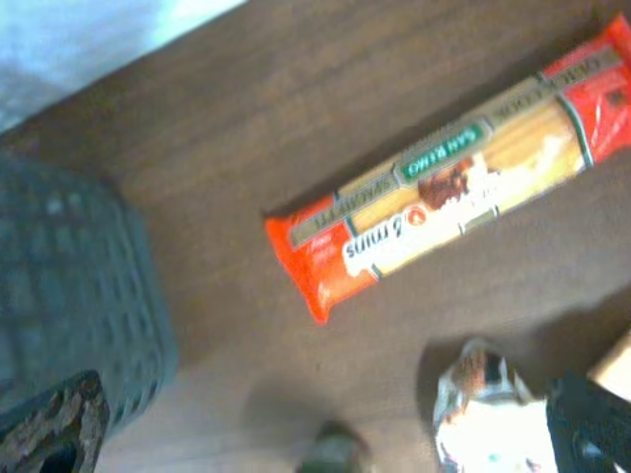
[request] I need the offset from my fingertips to the orange spaghetti packet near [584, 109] along my own left/right, up/down and forward/back axes. (in inches) No need to be exact.
[reply] Right by 7 inches, then up by 1 inch, then forward by 10 inches
